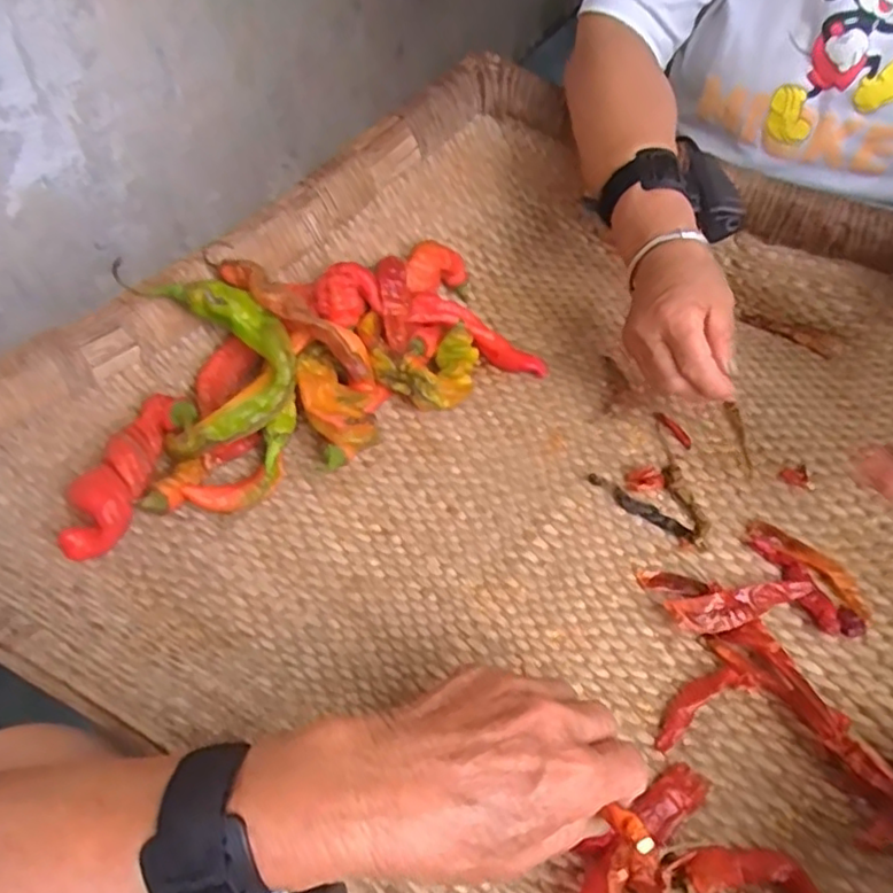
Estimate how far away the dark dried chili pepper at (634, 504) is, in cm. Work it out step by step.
Edge pixels: (586, 479), (695, 539)
True size: about 8.3 cm
Size in pixels = sqrt((695 - 586)^2 + (539 - 479)^2) = 124 px
Focal length: about 700 px
Depth = focal length * true size / size in pixels = 700 * 8.3 / 124 = 46.9 cm
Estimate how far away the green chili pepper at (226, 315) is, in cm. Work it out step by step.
Edge pixels: (202, 279), (237, 439)
True size: about 10.4 cm
Size in pixels = sqrt((237 - 202)^2 + (439 - 279)^2) = 164 px
Depth = focal length * true size / size in pixels = 700 * 10.4 / 164 = 44.4 cm
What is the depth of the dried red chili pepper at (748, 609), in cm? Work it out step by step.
Edge pixels: (670, 616), (813, 589)
True size: about 8.5 cm
Size in pixels = sqrt((813 - 670)^2 + (616 - 589)^2) = 146 px
Depth = focal length * true size / size in pixels = 700 * 8.5 / 146 = 40.8 cm
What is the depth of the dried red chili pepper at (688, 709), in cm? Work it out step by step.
Edge pixels: (654, 747), (735, 670)
True size: about 5.9 cm
Size in pixels = sqrt((735 - 654)^2 + (747 - 670)^2) = 112 px
Depth = focal length * true size / size in pixels = 700 * 5.9 / 112 = 36.9 cm
